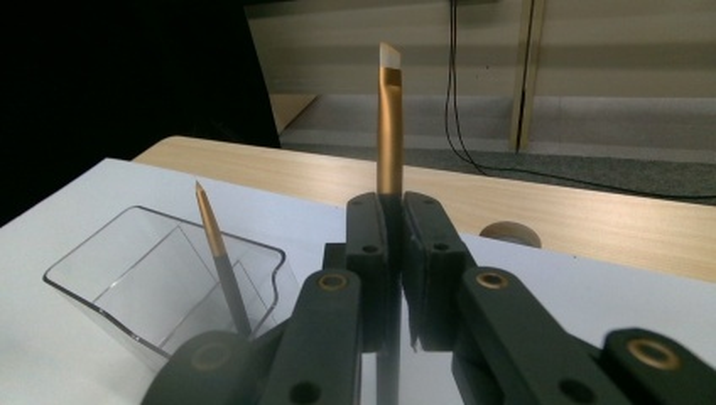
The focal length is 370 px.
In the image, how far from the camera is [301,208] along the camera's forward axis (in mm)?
358

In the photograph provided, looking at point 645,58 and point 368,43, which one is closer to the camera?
point 645,58

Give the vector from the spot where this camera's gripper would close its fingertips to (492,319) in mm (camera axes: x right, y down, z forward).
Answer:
(13, 12, -54)

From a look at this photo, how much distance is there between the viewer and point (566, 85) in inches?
48.13

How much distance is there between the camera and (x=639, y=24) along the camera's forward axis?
103.2 centimetres

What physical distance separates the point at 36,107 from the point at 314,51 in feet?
3.163

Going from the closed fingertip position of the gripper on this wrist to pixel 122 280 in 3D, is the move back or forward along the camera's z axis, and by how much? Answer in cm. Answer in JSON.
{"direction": "forward", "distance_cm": 7.6}

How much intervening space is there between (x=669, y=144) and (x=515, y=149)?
0.478m

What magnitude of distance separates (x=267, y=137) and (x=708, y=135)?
4.976ft

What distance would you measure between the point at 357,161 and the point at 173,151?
30.4 cm

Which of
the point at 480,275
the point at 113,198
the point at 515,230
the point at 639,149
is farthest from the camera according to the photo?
the point at 639,149

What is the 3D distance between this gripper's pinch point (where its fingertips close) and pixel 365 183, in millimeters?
292

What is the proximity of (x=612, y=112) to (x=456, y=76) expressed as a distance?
0.560 metres

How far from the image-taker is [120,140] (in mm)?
1355

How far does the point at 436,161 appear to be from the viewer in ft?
4.869

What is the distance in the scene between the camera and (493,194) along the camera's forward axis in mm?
352

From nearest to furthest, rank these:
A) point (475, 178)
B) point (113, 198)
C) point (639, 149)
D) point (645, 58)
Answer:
point (475, 178) → point (113, 198) → point (645, 58) → point (639, 149)

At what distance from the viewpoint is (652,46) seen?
1051 mm

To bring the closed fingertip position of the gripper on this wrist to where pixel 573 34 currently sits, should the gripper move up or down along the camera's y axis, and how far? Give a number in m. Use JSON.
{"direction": "up", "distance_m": 0.520}

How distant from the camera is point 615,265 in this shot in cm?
24.7

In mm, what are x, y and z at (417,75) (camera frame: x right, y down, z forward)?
(231, -482, 1393)

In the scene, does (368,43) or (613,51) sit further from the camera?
(368,43)

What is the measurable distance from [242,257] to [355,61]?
1.408 m

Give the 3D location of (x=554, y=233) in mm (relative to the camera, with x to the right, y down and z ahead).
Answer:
(163, 27, 302)

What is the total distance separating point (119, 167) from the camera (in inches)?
19.62

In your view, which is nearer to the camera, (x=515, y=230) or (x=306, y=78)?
(x=515, y=230)

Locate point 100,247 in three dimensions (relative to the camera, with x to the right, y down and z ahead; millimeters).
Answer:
(-151, 27, 214)
